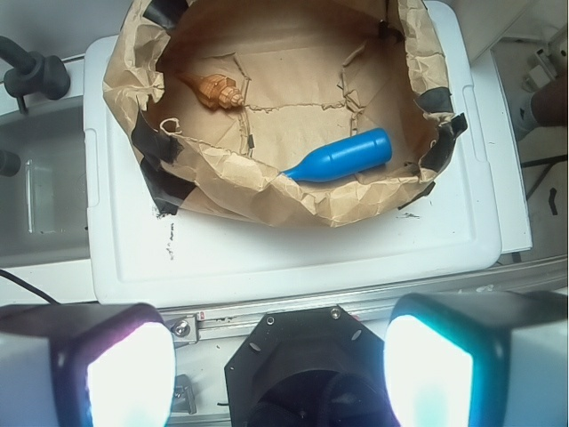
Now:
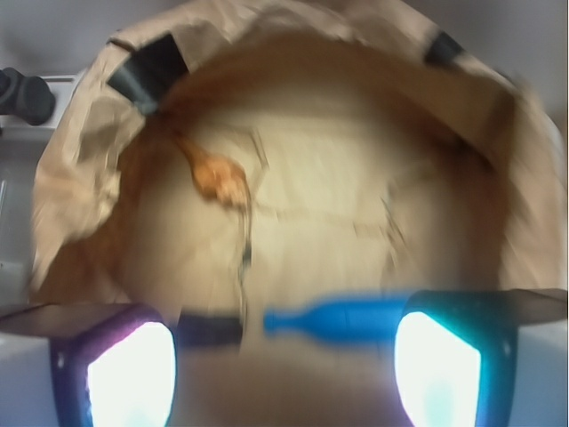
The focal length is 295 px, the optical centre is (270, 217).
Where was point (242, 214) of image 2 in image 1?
[240, 114]
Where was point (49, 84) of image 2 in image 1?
[65, 64]
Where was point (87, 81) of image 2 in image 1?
[130, 16]
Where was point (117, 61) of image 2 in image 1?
[148, 1]
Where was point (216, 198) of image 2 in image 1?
[219, 106]
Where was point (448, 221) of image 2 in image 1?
[386, 87]
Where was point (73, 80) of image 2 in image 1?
[84, 57]
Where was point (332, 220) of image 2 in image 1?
[305, 106]
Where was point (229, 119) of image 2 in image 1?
[214, 52]
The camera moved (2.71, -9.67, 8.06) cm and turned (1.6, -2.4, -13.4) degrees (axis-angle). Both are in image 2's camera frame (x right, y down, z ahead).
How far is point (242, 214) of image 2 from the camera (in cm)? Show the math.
In image 1: (240, 114)
Lens distortion: small
Corrected for the turn = (240, 114) rotated by (-1.6, 2.4, 13.4) degrees = (276, 121)
Parallax in y = 121 − 214 = -93 px
Pixels from centre = 121 − 217 = -96 px
Depth = (focal length × move down − pixels from centre × move ahead) / parallax = (295 × (-9.67) − (-96) × 8.06) / (-93) = (-2852.65 − (-773.76)) / (-93) = -2078.89 / (-93) = 22.4 cm
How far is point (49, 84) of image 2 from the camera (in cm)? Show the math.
In image 1: (65, 64)
Lens distortion: too large to triangulate
Estimated depth ≈ 26.7 cm
